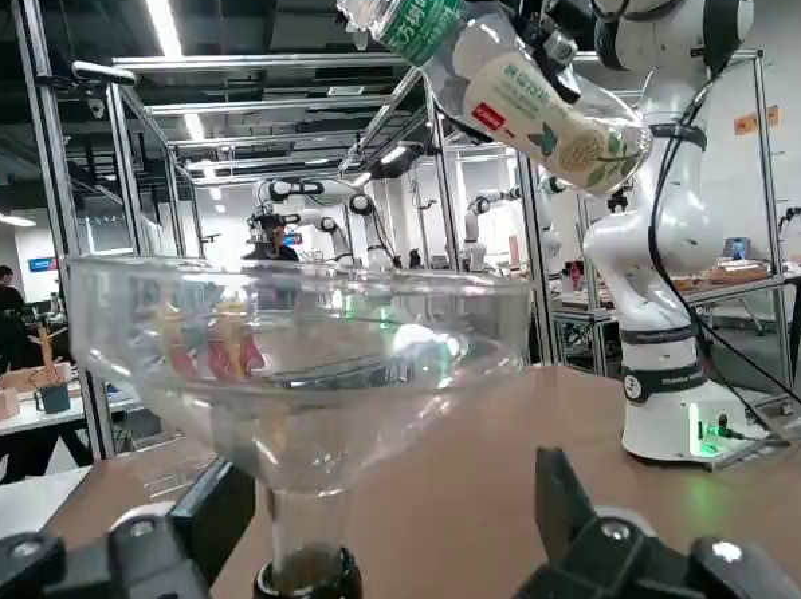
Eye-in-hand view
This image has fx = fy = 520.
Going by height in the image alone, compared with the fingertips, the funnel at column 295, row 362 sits higher.
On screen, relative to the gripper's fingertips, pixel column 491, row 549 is lower.
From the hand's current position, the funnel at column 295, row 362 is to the left.
